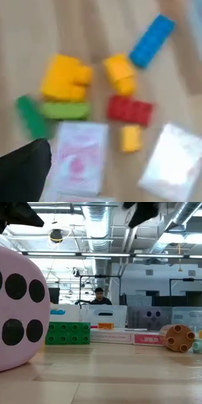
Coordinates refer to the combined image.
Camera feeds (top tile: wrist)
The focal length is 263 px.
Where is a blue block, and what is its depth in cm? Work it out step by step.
Position in the image: (151, 39)
Edge pixels: (142, 35), (160, 48)
Size in pixels = sqrt((160 - 142)**2 + (48 - 35)**2) = 22 px
True size ~ 3.5 cm
Depth = focal length * true size / size in pixels = 263 * 3.5 / 22 = 41.8 cm
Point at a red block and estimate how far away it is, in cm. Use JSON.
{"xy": [129, 111], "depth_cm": 36.6}
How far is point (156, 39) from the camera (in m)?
0.41
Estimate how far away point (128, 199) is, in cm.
35.1
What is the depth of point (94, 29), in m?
0.43
